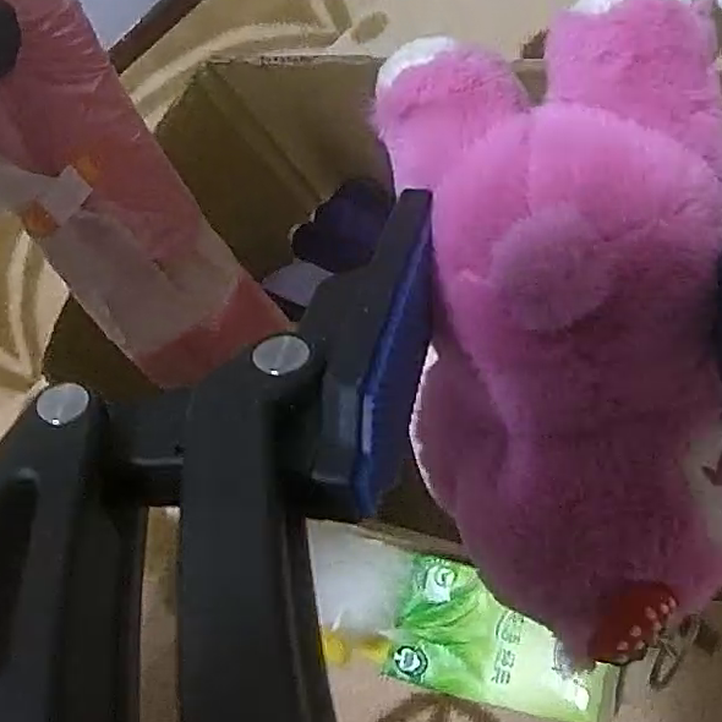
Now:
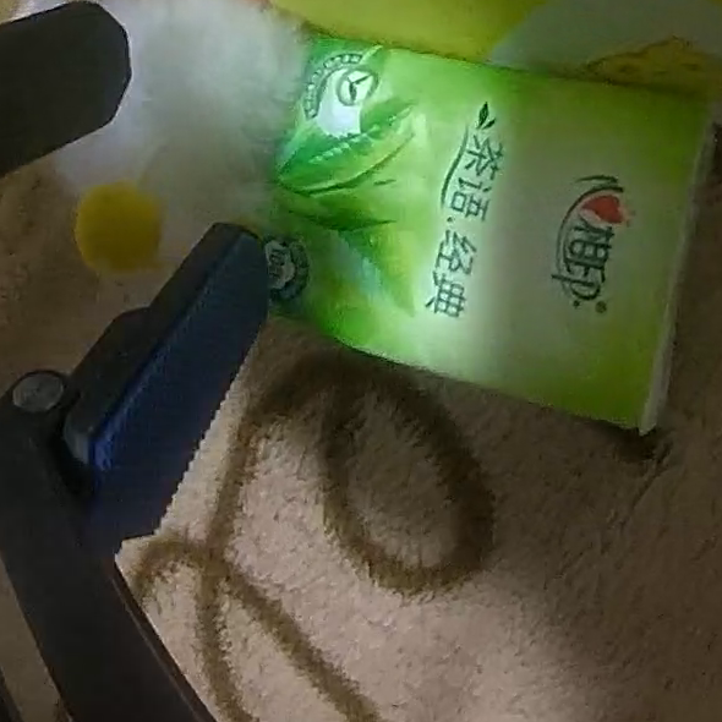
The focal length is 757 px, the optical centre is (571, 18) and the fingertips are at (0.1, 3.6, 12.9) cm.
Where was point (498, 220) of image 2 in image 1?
[525, 644]
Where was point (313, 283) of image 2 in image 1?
[430, 668]
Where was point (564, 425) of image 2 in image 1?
out of view
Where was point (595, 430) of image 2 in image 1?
out of view
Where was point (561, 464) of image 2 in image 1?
out of view
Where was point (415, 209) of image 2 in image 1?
[482, 638]
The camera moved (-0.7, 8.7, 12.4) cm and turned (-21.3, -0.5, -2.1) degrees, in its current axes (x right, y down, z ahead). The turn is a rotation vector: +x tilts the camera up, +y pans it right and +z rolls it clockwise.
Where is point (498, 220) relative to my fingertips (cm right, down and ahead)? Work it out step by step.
In image 1: (525, 644)
Lens distortion: too large to triangulate
Depth ~ 11.2 cm
Right of the camera = (x - centre x) * depth / focal length = (498 - 571) * 11.2 / 757 = -1.1 cm
Down from the camera = (y - centre y) * depth / focal length = (220 - 18) * 11.2 / 757 = 3.0 cm
From the fingertips = (right, down, depth) - fingertips = (-1.1, 3.0, 11.2) - (0.1, 3.6, 12.9) = (-1.2, -0.6, -1.7) cm
Between the fingers? yes
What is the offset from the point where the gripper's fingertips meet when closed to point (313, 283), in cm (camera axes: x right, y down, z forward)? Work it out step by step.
In image 1: (430, 668)
Lens distortion: too large to triangulate
Depth ~ 11.4 cm
Right of the camera ~ -4.2 cm
Down from the camera ~ 4.4 cm
From the fingertips = (right, down, depth) - fingertips = (-4.2, 4.4, 11.4) - (0.1, 3.6, 12.9) = (-4.3, 0.8, -1.5) cm
Between the fingers? maybe
